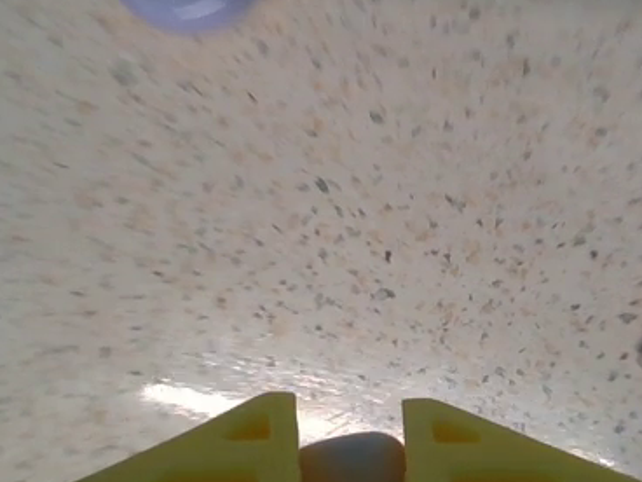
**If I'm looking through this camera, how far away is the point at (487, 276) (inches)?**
8.0 in.

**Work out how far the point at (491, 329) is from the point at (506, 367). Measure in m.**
0.013 m.

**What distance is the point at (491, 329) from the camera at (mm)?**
207 mm.

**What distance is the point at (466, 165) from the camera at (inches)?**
7.8 in.

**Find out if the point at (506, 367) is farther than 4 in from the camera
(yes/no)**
Yes.

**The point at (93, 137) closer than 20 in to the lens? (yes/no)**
Yes.

